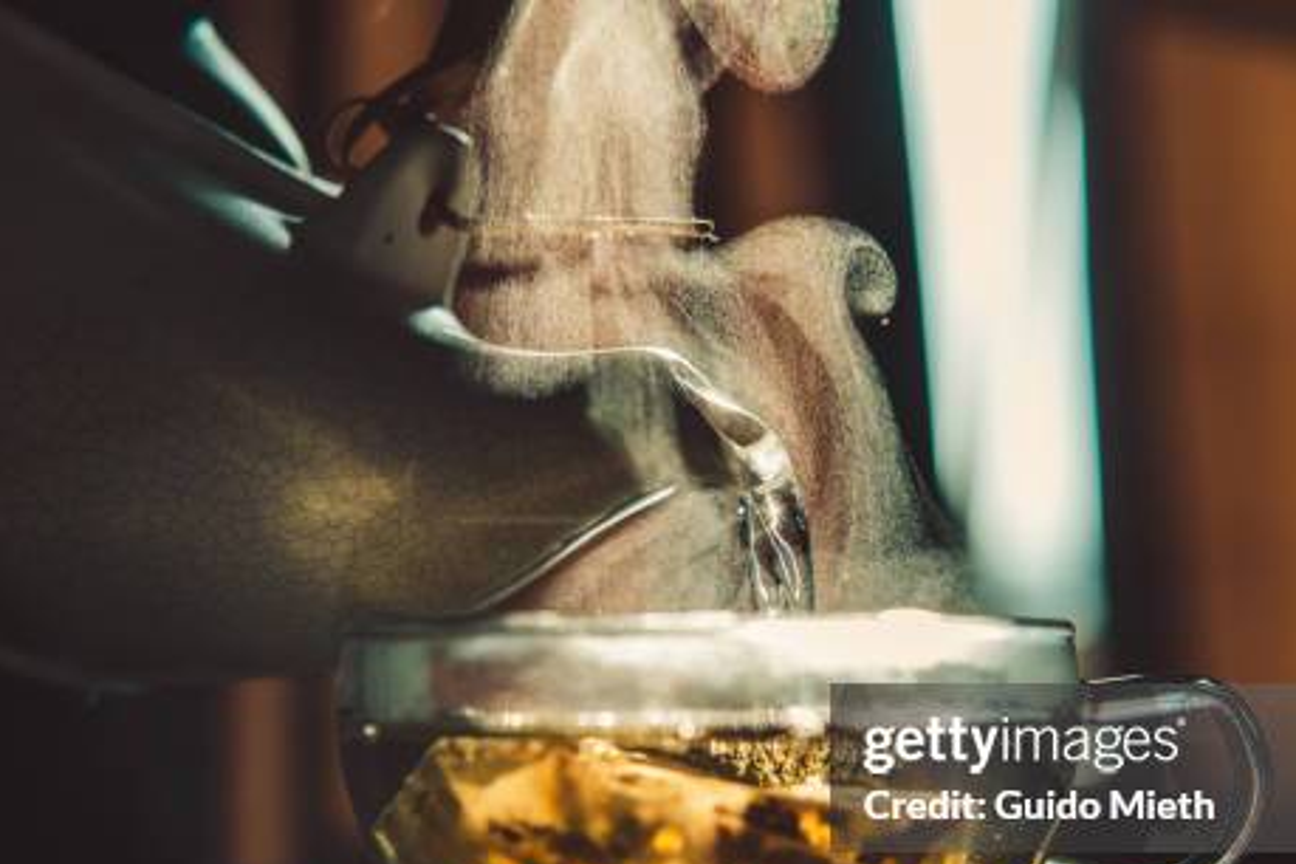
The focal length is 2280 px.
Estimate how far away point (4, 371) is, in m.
0.37
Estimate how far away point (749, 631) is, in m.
0.29
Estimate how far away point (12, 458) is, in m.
0.38
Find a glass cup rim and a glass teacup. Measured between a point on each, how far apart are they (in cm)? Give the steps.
Glass cup rim: pixel (679, 667), depth ≈ 29.1 cm
Glass teacup: pixel (707, 800), depth ≈ 28.7 cm
Offset across the image ≈ 1.7 cm
Depth offset = 29.1 - 28.7 = 0.4 cm
Total distance = sqrt(offset across the image^2 + depth offset^2) = sqrt(1.7^2 + 0.4^2) = 1.7 cm
